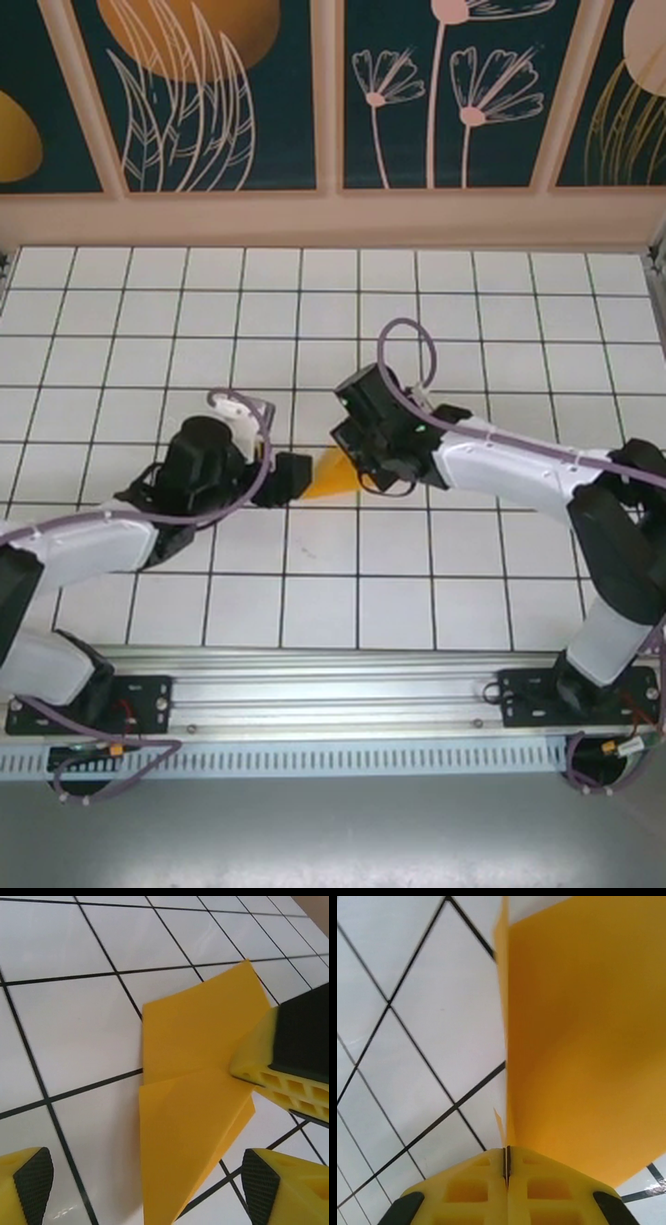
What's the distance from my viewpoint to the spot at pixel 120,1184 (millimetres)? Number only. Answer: 167
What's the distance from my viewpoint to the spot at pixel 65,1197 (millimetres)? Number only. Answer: 150
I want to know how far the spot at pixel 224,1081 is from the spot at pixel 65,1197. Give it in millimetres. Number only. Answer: 113
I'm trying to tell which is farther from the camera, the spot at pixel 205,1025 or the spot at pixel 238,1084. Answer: spot at pixel 205,1025
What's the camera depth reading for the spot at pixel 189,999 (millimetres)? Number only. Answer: 251
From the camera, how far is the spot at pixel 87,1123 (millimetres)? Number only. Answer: 176
